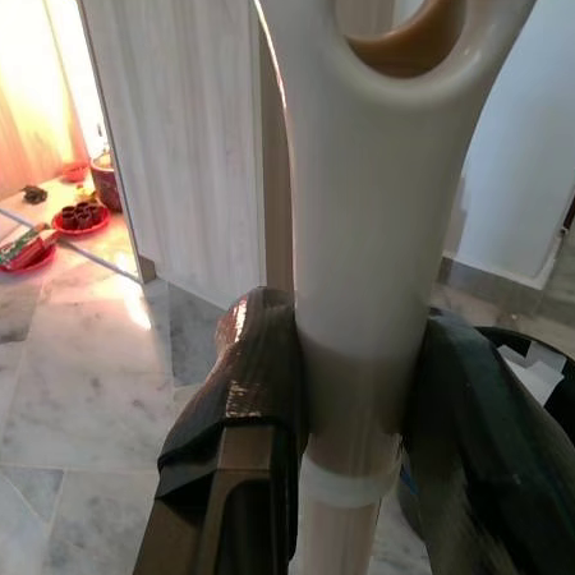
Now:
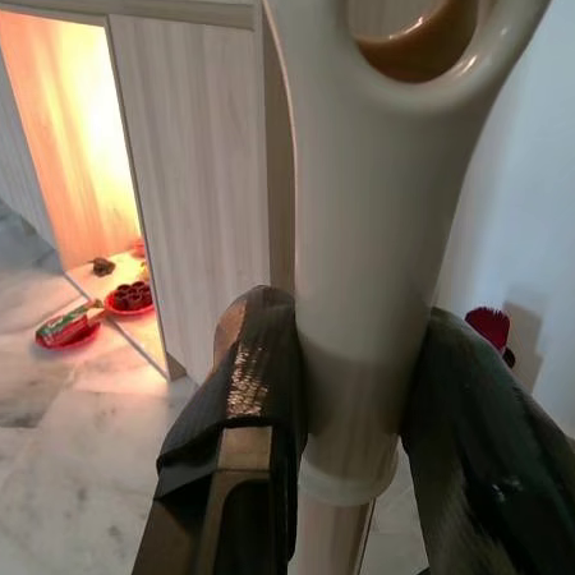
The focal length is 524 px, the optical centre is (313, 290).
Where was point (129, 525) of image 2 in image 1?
[151, 396]
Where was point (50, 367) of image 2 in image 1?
[17, 289]
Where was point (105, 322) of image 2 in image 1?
[58, 243]
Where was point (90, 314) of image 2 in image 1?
[43, 236]
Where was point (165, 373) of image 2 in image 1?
[138, 278]
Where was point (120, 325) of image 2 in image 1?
[75, 244]
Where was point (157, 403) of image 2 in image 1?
[138, 303]
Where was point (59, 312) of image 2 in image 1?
[5, 240]
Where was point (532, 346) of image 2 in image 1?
[458, 204]
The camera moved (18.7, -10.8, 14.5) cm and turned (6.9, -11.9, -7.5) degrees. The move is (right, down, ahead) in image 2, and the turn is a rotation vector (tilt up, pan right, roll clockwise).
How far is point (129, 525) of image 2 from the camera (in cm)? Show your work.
Match in image 1: (151, 396)
Lens distortion: small
Without the rotation = (151, 396) rotated by (-6.9, 11.9, 7.5) degrees = (245, 442)
Parallax in x = 245 − 129 = 116 px
Pixels from centre = 245 − 313 = -68 px
Depth = (focal length × move right − pixels from centre × move ahead) / parallax = (524 × 18.7 − (-68) × 14.5) / 116 = (9798.8 − (-986)) / 116 = 10784.8 / 116 = 93.0 cm
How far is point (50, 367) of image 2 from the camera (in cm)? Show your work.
Match in image 1: (17, 289)
Lens distortion: small
Without the rotation = (17, 289) rotated by (-6.9, 11.9, 7.5) degrees = (145, 321)
Parallax in x = 145 − 50 = 95 px
Pixels from centre = 145 − 313 = -168 px
Depth = (focal length × move right − pixels from centre × move ahead) / parallax = (524 × 18.7 − (-168) × 14.5) / 95 = (9798.8 − (-2436)) / 95 = 12234.8 / 95 = 128.8 cm
